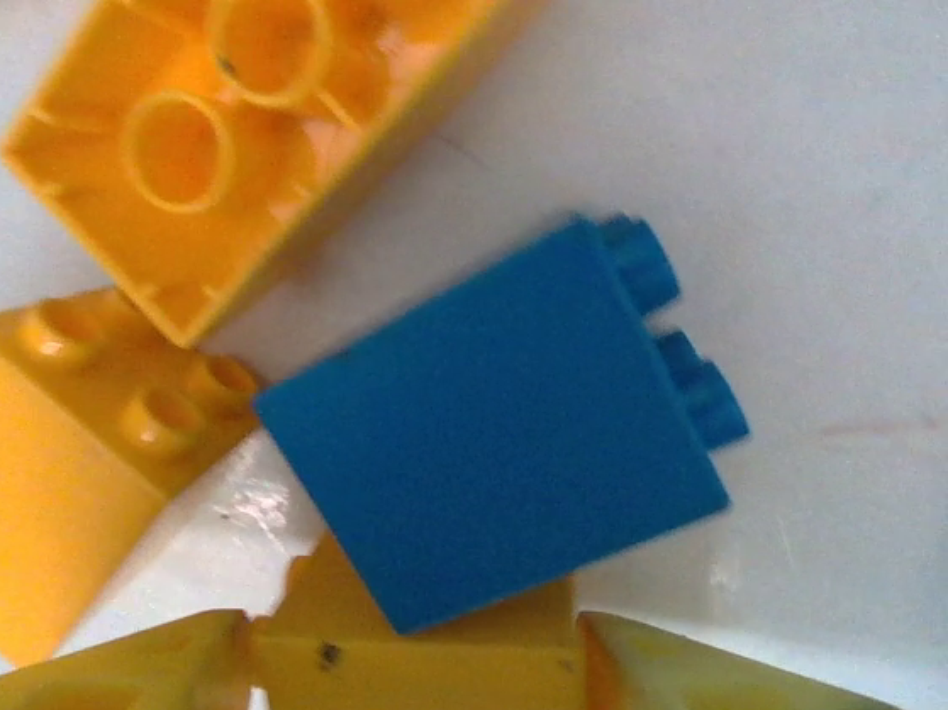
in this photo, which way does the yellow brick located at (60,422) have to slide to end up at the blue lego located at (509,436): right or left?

right

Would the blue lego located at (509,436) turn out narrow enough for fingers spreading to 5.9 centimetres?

yes

